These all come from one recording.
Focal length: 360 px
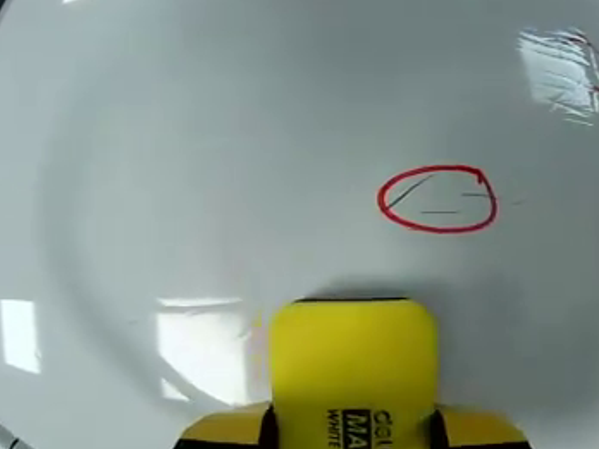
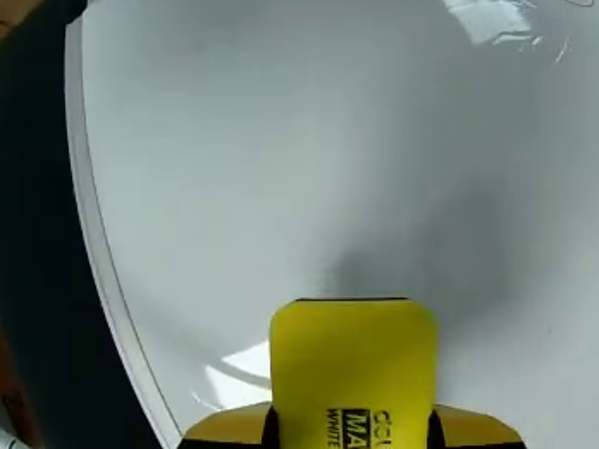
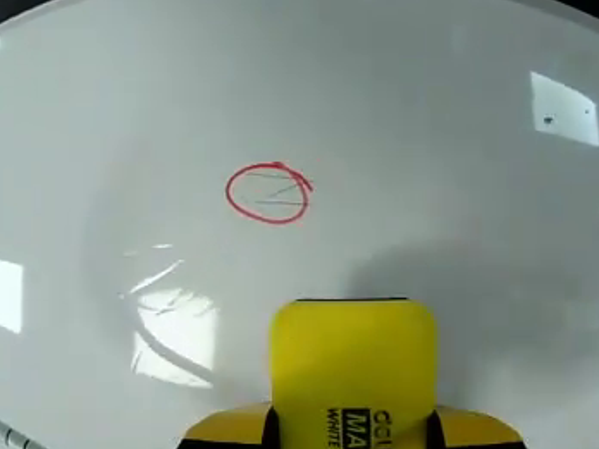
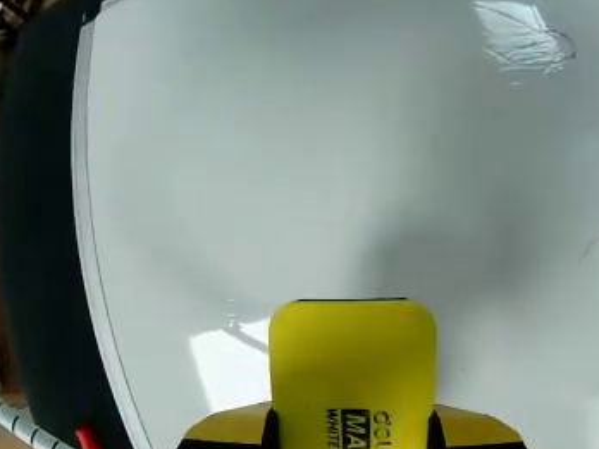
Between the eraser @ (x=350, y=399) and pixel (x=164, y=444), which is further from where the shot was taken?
Pixel (x=164, y=444), it's more distant.

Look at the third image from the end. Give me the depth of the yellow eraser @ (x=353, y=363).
Estimated at 9.2 cm.

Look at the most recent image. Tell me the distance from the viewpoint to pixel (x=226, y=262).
21.8 cm from the camera.

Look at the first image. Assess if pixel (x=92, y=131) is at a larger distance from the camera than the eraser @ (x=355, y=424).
yes

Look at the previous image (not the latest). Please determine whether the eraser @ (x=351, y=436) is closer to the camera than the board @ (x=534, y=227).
yes

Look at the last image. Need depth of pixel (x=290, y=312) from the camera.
Pixel (x=290, y=312) sits about 9.7 cm away.

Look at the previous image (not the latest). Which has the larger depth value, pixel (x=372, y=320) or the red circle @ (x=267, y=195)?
That would be the red circle @ (x=267, y=195).

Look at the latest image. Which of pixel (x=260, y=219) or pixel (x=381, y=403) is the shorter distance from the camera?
It's pixel (x=381, y=403).

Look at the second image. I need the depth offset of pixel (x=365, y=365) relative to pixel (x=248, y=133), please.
-10.0 cm, approximately.

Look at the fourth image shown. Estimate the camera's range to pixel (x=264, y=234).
21.6 cm from the camera.

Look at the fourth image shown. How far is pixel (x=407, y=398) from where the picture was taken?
That's 8.7 cm.

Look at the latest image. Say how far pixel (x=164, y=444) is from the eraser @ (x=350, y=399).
~19.9 cm

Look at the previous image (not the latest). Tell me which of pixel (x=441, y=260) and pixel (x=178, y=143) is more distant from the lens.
Pixel (x=178, y=143) lies farther out.

